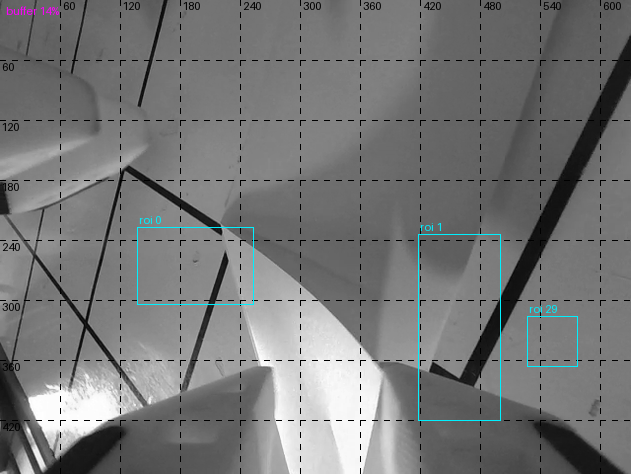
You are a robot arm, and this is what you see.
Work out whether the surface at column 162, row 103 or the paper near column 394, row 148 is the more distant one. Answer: The surface at column 162, row 103.
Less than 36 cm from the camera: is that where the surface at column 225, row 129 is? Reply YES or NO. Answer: YES.
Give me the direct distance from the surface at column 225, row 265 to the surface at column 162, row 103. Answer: 9.4 cm.
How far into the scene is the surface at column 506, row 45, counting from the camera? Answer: 9.8 cm.
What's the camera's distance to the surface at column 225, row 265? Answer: 15.9 cm.
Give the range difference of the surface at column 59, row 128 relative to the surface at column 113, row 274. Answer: -11.9 cm.
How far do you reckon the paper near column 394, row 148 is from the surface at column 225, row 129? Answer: 8.0 cm.
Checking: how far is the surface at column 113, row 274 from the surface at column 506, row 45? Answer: 21.0 cm.
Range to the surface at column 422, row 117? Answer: 11.1 cm.
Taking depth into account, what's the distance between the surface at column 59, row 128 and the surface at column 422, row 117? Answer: 9.6 cm.
